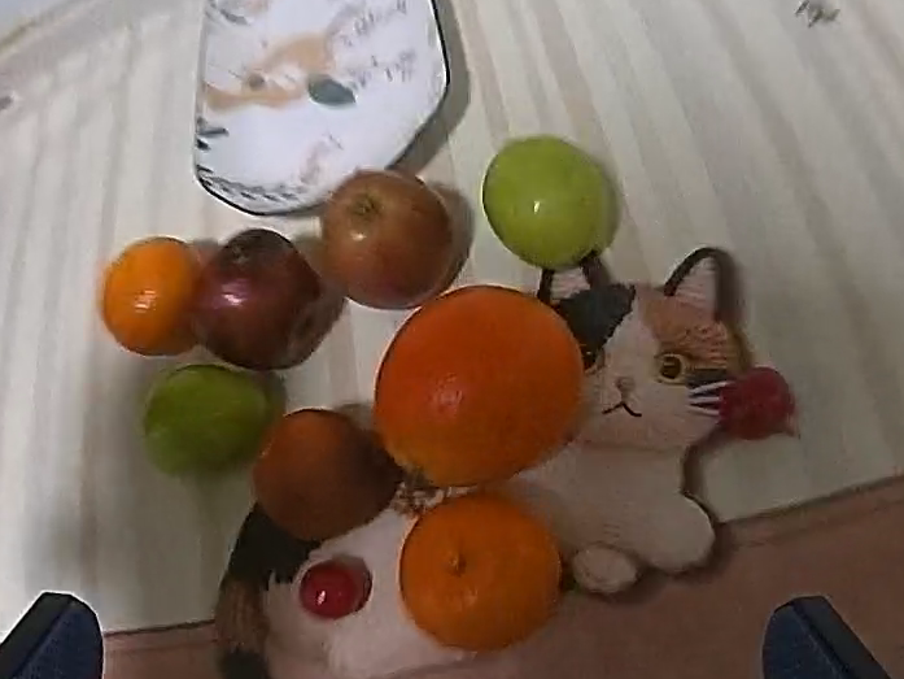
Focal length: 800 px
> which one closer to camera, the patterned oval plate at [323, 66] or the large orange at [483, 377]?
The closer one is the large orange.
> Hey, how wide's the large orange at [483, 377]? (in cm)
roughly 8.0 cm
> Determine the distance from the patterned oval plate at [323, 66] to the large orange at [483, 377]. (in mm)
Best guess: 273 mm.
